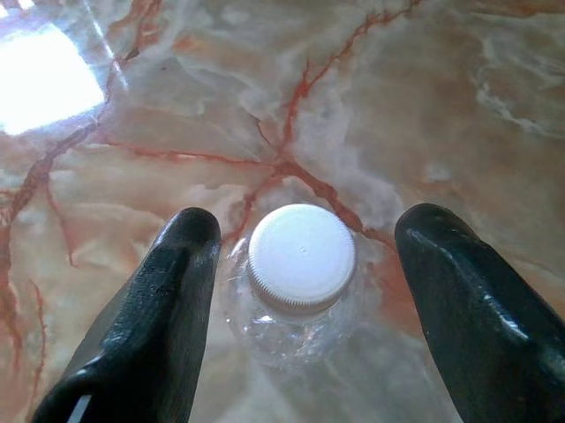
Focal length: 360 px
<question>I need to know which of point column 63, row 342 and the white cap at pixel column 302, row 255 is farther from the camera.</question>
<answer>point column 63, row 342</answer>
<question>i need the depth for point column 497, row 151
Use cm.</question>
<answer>28.0 cm</answer>
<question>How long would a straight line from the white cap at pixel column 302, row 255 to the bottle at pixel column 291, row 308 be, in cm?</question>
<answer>1.4 cm</answer>
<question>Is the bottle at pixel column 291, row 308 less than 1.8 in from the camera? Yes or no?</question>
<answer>no</answer>
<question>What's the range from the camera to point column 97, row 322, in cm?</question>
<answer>6.1 cm</answer>
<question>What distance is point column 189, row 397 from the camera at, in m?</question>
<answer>0.078 m</answer>
